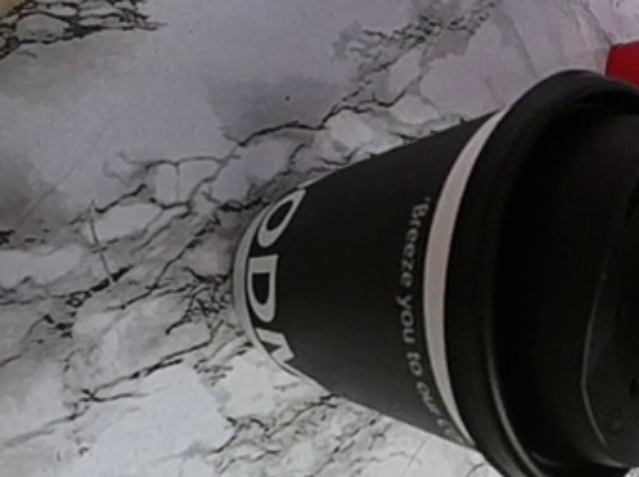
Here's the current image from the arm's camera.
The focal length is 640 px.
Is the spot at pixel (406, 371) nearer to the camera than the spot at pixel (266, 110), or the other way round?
the spot at pixel (406, 371)
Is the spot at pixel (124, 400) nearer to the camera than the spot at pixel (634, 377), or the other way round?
the spot at pixel (634, 377)
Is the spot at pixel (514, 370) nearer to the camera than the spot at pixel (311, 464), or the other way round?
the spot at pixel (514, 370)
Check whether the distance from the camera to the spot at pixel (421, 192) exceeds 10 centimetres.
yes
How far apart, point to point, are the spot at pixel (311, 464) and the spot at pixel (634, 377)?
12.8 centimetres
